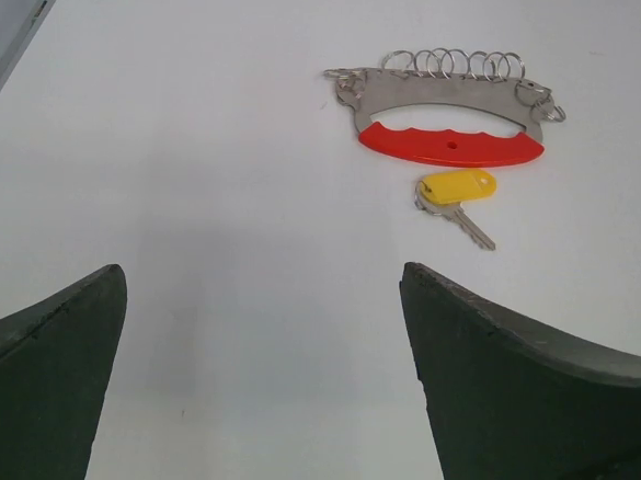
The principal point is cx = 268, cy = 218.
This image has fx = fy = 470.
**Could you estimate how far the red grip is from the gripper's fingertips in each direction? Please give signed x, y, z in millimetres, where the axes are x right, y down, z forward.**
(114, -63, 154)

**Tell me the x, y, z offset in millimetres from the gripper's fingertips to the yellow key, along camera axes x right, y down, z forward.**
(120, -39, 138)

